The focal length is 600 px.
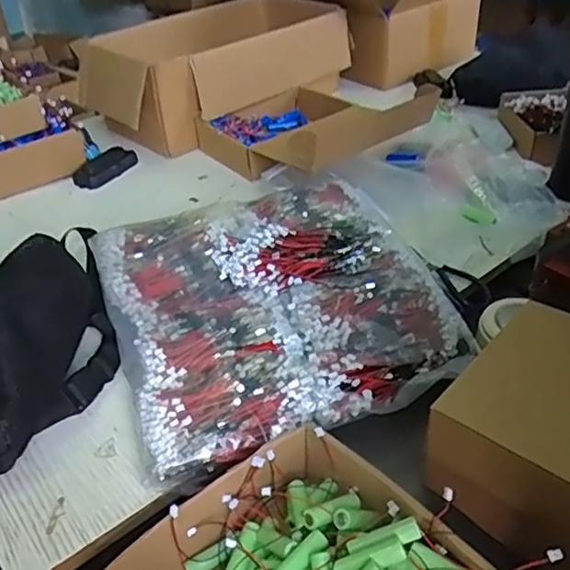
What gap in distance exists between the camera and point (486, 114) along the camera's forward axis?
107.3 centimetres

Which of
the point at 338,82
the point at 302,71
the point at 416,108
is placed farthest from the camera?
the point at 338,82

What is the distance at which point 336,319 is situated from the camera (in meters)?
0.560

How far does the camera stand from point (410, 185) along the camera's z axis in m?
0.794

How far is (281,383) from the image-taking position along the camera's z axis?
50.7 cm

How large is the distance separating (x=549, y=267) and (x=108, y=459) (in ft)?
1.388

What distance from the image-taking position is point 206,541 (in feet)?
1.497

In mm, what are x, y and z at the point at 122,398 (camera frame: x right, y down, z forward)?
(-152, 107, 566)

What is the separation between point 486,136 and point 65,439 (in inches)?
31.12

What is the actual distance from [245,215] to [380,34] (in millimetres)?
598

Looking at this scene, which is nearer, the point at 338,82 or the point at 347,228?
the point at 347,228

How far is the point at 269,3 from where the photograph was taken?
124.2cm

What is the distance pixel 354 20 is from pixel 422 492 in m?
0.903

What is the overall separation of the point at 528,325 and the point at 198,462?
11.35 inches

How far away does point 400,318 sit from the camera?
57.1 centimetres

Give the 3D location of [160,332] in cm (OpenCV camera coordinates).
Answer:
(-11.5, 4.4, 55.6)

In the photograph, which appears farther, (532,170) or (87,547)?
(532,170)

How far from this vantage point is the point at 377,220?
2.334ft

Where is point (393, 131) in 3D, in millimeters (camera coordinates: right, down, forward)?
(140, -198, 781)

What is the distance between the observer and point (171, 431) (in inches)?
18.78

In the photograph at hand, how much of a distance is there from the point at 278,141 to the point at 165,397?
0.483 metres

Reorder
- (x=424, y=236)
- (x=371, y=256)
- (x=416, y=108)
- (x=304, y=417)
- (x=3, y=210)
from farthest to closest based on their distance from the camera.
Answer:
(x=3, y=210), (x=416, y=108), (x=424, y=236), (x=371, y=256), (x=304, y=417)
